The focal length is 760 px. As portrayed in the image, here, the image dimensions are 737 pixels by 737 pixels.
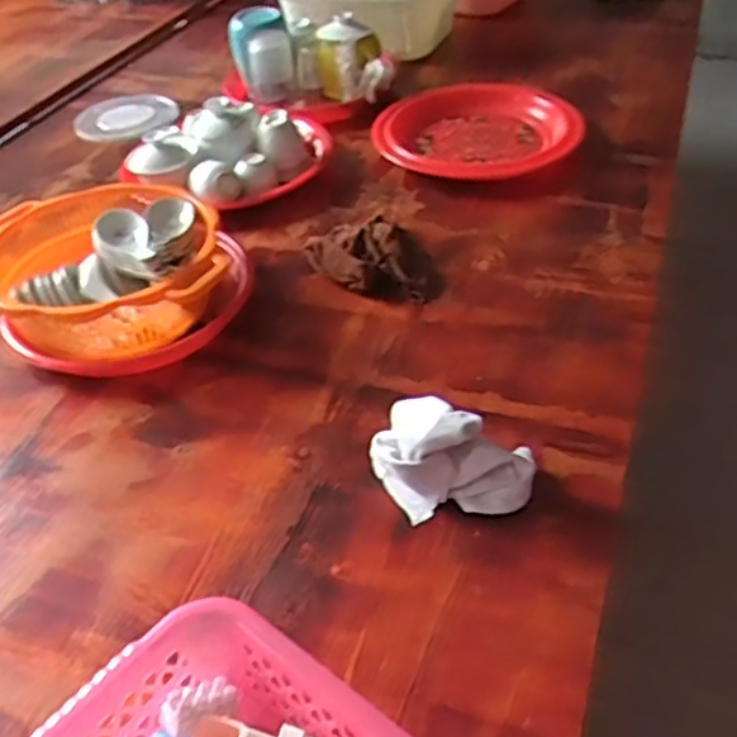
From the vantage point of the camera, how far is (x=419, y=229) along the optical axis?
2.756 feet

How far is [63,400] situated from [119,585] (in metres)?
0.204

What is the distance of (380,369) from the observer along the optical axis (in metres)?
0.668

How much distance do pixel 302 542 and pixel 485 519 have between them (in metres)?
0.131

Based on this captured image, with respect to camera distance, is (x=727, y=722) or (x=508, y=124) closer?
(x=508, y=124)

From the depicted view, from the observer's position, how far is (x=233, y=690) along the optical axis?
1.411ft

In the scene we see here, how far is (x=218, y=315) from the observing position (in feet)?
2.469

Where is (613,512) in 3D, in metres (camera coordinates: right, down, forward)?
(0.173, 0.102, 0.540)

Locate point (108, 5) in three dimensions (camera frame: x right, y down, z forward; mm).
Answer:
(-498, -694, 1460)

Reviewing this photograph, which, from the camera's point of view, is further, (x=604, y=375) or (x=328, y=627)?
(x=604, y=375)

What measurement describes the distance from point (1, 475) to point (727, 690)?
151.9 centimetres

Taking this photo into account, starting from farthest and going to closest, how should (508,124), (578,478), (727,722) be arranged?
(727,722), (508,124), (578,478)

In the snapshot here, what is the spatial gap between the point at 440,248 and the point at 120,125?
57.1 centimetres

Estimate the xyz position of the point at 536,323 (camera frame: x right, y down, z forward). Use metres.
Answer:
(0.154, -0.041, 0.702)

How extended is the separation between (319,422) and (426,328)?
149 millimetres

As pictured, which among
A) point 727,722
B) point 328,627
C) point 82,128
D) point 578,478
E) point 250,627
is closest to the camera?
point 250,627

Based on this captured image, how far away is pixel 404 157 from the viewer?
90.9 centimetres

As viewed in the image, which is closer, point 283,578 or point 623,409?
point 283,578

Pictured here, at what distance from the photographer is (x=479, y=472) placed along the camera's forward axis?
0.549 meters

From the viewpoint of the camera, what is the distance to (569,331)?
68.9cm

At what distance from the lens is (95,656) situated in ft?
1.601

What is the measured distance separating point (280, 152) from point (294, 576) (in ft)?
1.808

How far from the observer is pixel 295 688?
1.315ft
